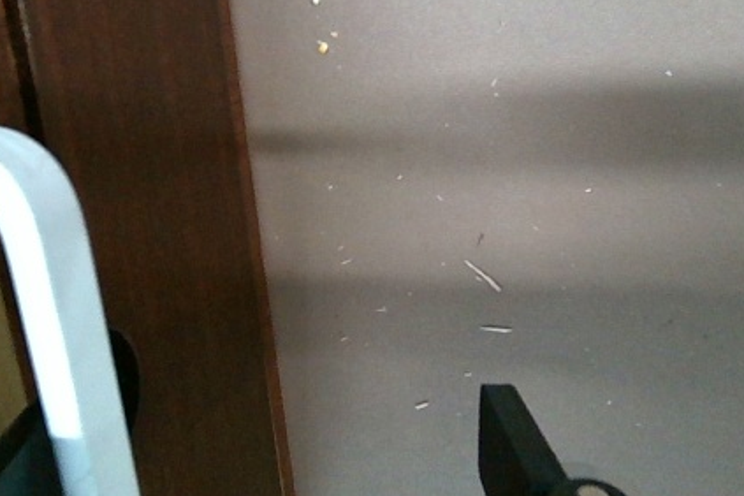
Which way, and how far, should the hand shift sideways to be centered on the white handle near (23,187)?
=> 3.8 centimeters to the left.
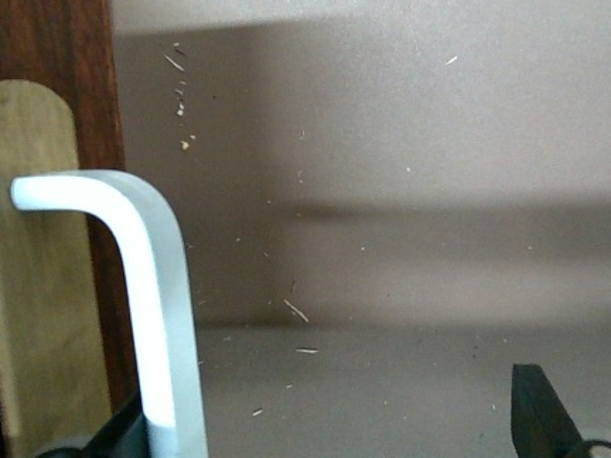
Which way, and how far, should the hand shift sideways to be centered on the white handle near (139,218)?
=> 4.1 centimeters to the left.
